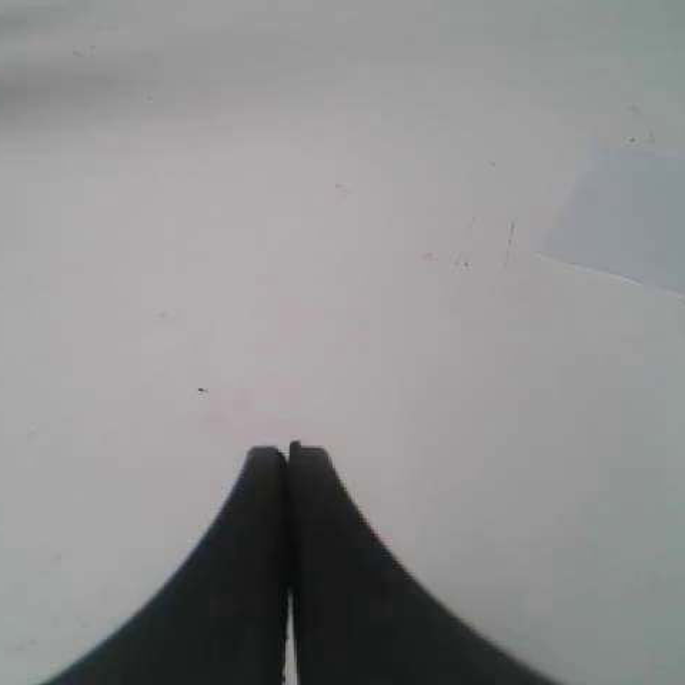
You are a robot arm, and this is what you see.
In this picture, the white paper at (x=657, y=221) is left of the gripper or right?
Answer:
Right, I think.
